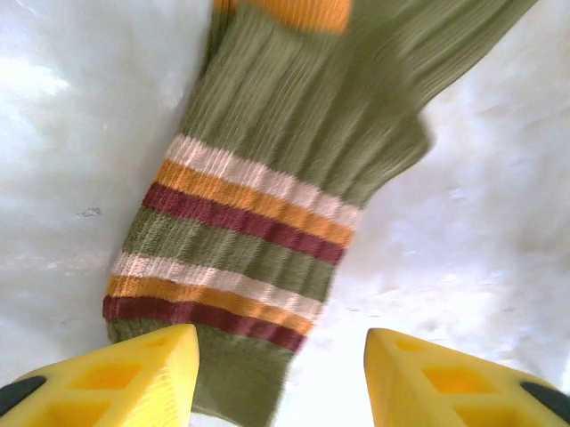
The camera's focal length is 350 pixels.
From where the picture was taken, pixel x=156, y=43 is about 11 cm away.
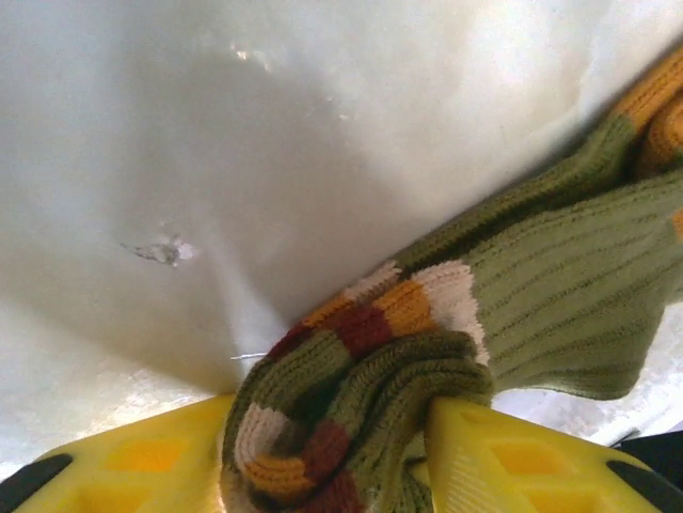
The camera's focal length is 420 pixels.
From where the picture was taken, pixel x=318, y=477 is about 7 cm away.
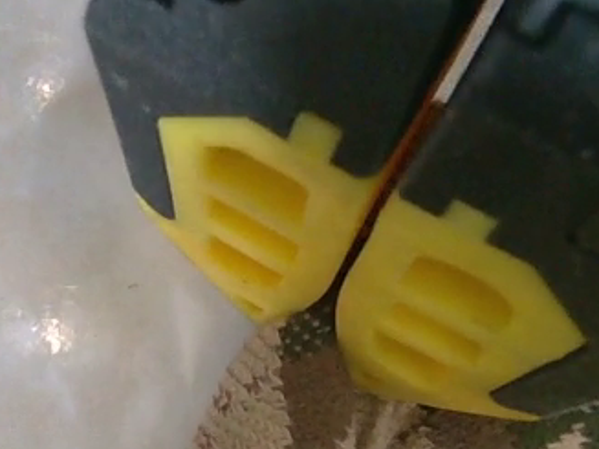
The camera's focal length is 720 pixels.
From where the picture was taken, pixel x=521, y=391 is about 8 cm away.
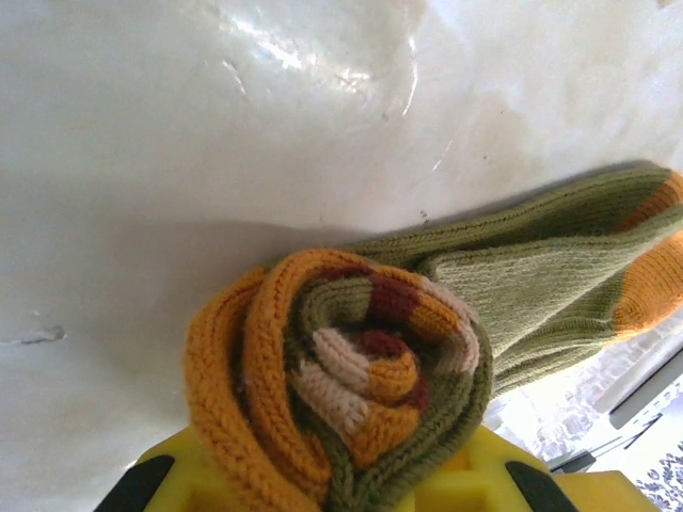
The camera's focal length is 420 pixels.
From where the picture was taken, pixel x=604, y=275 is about 11 cm away.
